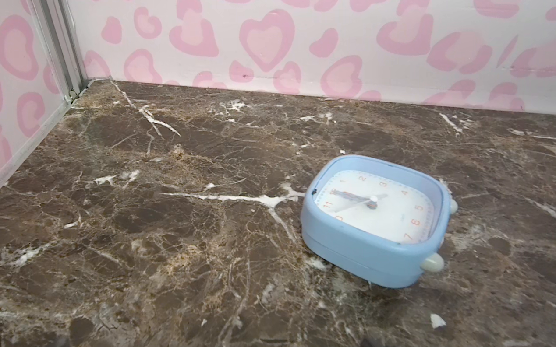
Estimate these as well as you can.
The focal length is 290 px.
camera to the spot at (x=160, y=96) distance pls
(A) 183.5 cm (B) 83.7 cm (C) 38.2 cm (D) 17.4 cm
C
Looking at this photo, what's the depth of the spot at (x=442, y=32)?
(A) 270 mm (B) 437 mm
B
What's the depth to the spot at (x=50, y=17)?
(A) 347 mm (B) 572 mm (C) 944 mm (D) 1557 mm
A
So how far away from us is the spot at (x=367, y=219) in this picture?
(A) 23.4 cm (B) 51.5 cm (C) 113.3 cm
A
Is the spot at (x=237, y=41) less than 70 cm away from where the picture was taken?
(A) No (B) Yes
B
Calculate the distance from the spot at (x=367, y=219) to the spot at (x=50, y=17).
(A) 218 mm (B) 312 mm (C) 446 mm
C
